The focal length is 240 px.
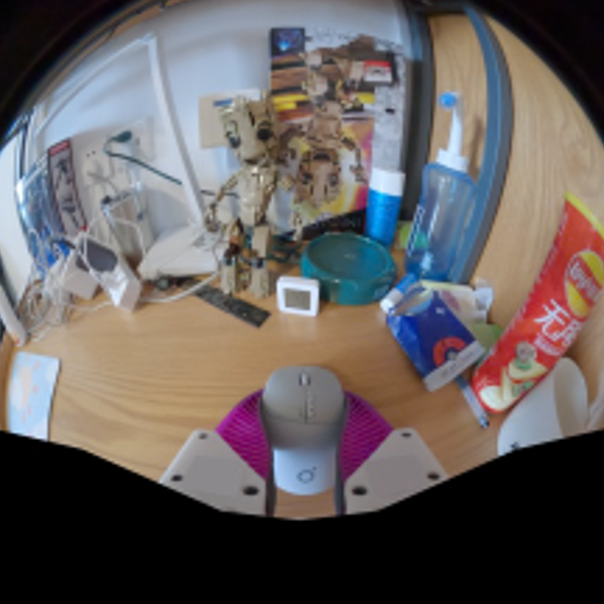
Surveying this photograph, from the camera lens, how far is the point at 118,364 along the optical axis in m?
0.21

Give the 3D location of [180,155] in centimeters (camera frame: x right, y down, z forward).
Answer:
(-16.2, -19.5, 25.2)

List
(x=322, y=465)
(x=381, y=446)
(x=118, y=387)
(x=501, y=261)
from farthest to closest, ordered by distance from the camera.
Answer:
(x=501, y=261) → (x=118, y=387) → (x=322, y=465) → (x=381, y=446)

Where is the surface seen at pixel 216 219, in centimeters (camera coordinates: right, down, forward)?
(-11.4, -11.0, 30.1)

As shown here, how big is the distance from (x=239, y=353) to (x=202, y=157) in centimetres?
31.0

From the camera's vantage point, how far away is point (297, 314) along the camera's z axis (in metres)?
0.28

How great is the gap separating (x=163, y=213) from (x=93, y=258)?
168mm

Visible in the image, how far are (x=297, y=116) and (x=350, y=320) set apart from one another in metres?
0.27

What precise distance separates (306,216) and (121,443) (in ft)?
1.23

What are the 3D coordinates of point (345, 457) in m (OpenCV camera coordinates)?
(0.018, 0.064, 0.084)

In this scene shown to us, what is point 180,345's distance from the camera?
0.793ft

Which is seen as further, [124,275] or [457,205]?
[124,275]

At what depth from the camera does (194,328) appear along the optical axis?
0.26 meters

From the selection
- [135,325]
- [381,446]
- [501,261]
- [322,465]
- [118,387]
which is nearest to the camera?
[381,446]

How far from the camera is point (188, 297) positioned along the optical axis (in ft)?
0.97

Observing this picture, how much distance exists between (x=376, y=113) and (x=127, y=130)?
399 mm

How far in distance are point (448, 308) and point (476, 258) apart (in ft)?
0.32

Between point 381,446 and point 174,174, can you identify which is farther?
point 174,174

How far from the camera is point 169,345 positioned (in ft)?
0.79

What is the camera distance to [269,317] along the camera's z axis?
27.2cm

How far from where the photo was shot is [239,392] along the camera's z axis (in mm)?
206

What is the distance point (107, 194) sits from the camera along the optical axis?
0.31 meters
